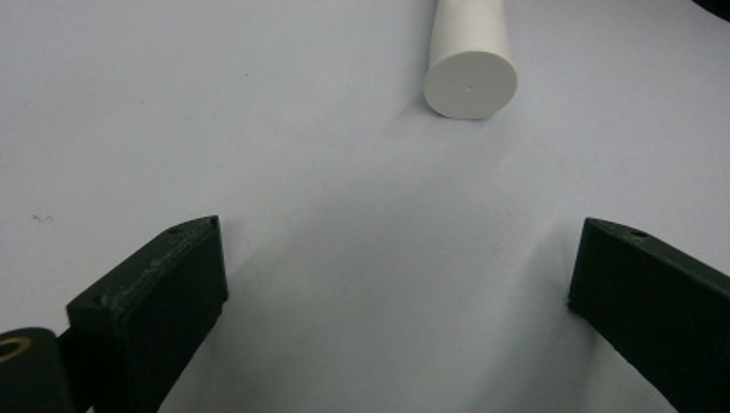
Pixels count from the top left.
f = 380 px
> So how far away from us is the surface at (507, 312) in this picture, in inches? No need to be exact. Tell me briefly.
Its depth is about 4 inches.
> Taking depth into account, what's the distance between the surface at (348, 141) and the surface at (507, 312), in inches? No need to be exact. Tell me briefly.
Best guess: 3 inches.
> Taking 3 inches as the threshold, is the surface at (235, 116) beyond it from the camera?
yes
> How far does the surface at (188, 320) lie from the point of view of this shot, in inches? No need to be exact. Tell me briefly.
Depth: 3 inches.
